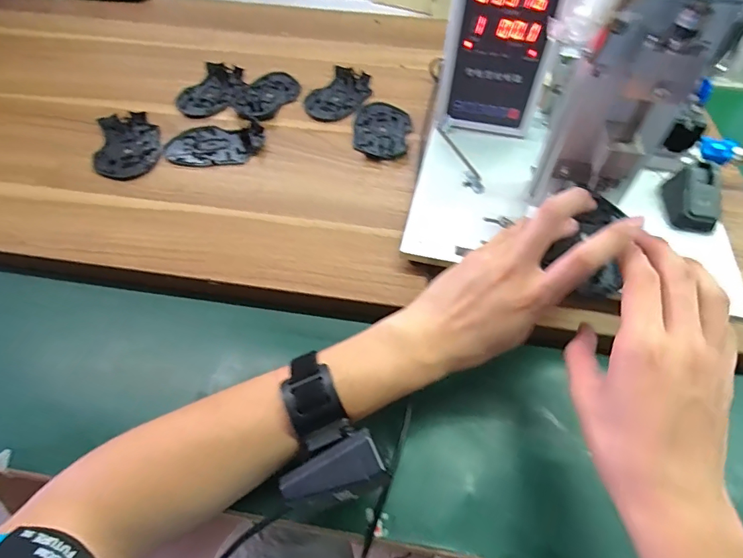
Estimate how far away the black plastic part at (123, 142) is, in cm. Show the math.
Edges: (93, 155), (161, 155)
Actual size ≈ 8.2 cm
Size in pixels = 161 − 93 = 68 px
Focal length ≈ 430 px
Depth = focal length × actual size ÷ size in pixels = 430 × 8.2 ÷ 68 = 51.9 cm
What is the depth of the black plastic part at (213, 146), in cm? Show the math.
Edges: (163, 152), (265, 140)
Actual size ≈ 12.5 cm
Size in pixels = √((265 − 163)² + (152 − 140)²) = 103 px
Depth = focal length × actual size ÷ size in pixels = 430 × 12.5 ÷ 103 = 52.2 cm
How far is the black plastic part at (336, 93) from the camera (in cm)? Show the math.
Edges: (364, 72), (316, 120)
Actual size ≈ 9.3 cm
Size in pixels = √((364 − 316)² + (120 − 72)²) = 68 px
Depth = focal length × actual size ÷ size in pixels = 430 × 9.3 ÷ 68 = 58.8 cm
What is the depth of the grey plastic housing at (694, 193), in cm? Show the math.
Edges: (697, 161), (697, 233)
Actual size ≈ 7.0 cm
Size in pixels = 233 − 161 = 72 px
Depth = focal length × actual size ÷ size in pixels = 430 × 7.0 ÷ 72 = 41.8 cm
